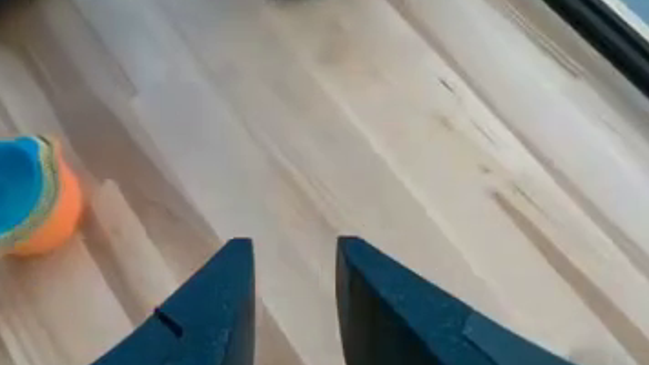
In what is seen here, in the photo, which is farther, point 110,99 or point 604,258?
point 110,99

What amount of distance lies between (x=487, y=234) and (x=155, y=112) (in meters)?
0.269

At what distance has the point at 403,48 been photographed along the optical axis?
0.482 m

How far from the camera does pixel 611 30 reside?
18.65 inches

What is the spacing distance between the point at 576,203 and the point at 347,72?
19.2cm

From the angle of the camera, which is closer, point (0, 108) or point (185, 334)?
point (185, 334)

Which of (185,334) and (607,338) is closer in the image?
(185,334)

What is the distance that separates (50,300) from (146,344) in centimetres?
41.0

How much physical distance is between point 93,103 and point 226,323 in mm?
445

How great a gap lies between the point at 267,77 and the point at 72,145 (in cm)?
16.9

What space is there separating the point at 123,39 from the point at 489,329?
47.6 centimetres

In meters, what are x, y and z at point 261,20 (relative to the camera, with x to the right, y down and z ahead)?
(-0.054, -0.136, 0.490)

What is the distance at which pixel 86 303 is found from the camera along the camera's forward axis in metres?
0.422

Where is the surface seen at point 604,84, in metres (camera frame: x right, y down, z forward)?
(0.207, -0.074, 0.471)

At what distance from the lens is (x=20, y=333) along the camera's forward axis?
0.416 metres

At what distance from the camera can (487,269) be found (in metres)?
0.432

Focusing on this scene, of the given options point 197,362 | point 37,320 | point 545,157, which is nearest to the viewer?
point 197,362

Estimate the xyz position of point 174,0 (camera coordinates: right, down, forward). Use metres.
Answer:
(-0.131, -0.158, 0.496)

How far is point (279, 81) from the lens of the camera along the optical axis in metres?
0.474

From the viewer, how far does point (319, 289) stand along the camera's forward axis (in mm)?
427

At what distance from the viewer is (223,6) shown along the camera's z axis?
49.4 cm

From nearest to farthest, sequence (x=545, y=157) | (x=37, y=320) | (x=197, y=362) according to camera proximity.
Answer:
(x=197, y=362) < (x=37, y=320) < (x=545, y=157)

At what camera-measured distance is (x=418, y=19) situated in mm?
489
